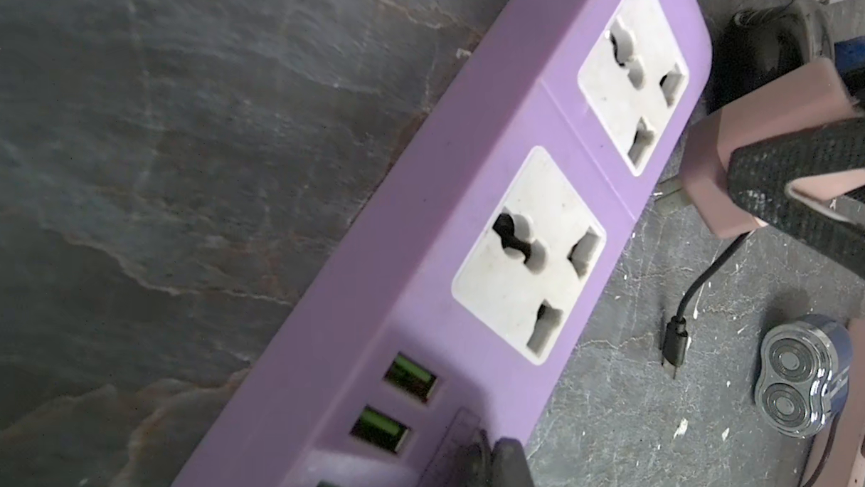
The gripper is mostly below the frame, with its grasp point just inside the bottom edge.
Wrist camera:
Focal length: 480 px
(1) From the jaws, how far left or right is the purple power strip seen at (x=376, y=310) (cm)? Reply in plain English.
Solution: It comes to 1.9 centimeters left.
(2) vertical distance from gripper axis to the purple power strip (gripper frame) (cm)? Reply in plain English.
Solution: It's 3.6 centimeters up.
